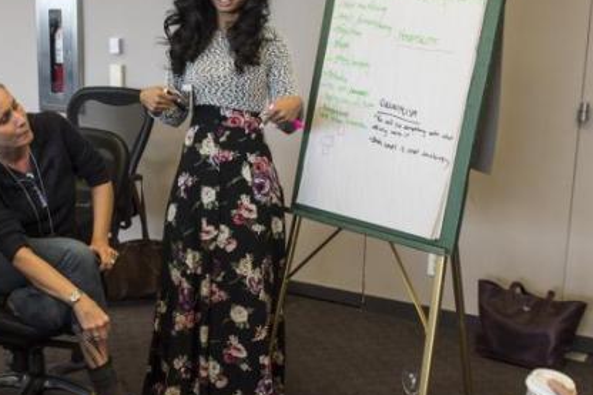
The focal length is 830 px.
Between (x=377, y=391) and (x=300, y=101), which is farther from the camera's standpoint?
(x=377, y=391)

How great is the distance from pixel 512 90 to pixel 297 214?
125 centimetres

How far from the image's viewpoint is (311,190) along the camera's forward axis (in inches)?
103

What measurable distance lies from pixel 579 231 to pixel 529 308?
366mm

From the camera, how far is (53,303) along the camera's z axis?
93.2 inches

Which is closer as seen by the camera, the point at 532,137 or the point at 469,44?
the point at 469,44

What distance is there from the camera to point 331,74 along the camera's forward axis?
2.58 m

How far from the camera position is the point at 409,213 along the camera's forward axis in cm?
237

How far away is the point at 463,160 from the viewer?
2.27 metres

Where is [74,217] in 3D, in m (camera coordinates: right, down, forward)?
(-0.72, 0.07, 2.63)

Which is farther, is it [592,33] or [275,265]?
[592,33]

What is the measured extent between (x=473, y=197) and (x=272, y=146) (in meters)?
0.97

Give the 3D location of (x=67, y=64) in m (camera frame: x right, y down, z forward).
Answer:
(-1.26, -0.73, 4.47)

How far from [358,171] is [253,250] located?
1.28 feet

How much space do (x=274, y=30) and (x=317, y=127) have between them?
33 cm

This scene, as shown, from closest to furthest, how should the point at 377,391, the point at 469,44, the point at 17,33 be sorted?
the point at 469,44, the point at 377,391, the point at 17,33

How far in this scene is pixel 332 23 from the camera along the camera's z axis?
2608 millimetres

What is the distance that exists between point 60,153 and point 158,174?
1.79m

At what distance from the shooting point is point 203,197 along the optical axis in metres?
2.47

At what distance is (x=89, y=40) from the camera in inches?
172

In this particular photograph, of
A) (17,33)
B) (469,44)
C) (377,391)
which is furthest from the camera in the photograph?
(17,33)

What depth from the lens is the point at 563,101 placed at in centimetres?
337

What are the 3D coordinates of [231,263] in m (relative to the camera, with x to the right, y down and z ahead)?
(-0.20, 0.20, 2.48)
